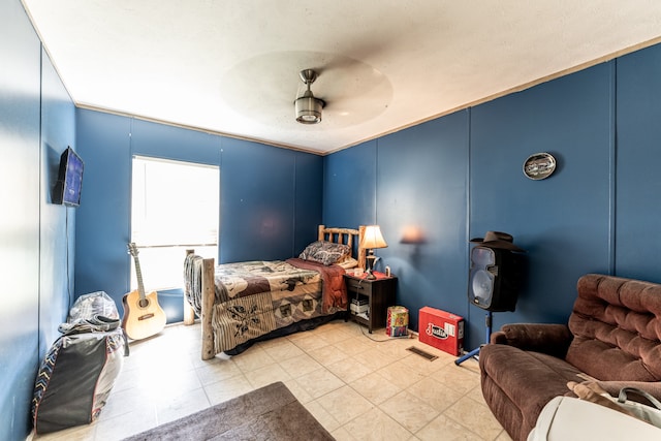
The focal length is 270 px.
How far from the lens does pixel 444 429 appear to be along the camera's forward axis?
1.77 meters

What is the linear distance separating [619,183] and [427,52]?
171 centimetres

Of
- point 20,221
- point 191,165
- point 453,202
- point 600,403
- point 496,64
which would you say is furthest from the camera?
point 191,165

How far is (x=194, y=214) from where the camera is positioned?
147 inches

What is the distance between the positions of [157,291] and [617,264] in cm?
459

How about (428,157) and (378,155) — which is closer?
(428,157)

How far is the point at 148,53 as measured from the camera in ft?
6.61

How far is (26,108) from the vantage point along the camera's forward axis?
1.62 metres

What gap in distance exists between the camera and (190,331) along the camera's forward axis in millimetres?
3334

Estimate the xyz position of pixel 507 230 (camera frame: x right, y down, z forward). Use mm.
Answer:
(1693, 99, 2553)

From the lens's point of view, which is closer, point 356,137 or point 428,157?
point 428,157

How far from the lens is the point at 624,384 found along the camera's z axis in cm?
126

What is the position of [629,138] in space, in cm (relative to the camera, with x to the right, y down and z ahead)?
(215, -59, 192)

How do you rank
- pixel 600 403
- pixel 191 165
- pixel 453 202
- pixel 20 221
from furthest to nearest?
1. pixel 191 165
2. pixel 453 202
3. pixel 20 221
4. pixel 600 403

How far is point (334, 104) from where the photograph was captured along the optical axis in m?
2.59

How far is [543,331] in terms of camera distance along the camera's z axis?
6.57ft

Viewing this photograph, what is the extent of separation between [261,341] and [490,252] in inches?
99.8

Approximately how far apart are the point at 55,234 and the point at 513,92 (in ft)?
13.9

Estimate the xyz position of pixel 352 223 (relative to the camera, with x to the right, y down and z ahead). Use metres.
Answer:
(0.36, 0.05, 4.33)

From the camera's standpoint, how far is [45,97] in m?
1.96

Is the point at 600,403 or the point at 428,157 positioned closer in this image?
the point at 600,403

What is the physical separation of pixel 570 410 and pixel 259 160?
419cm

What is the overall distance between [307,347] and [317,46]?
9.24 ft
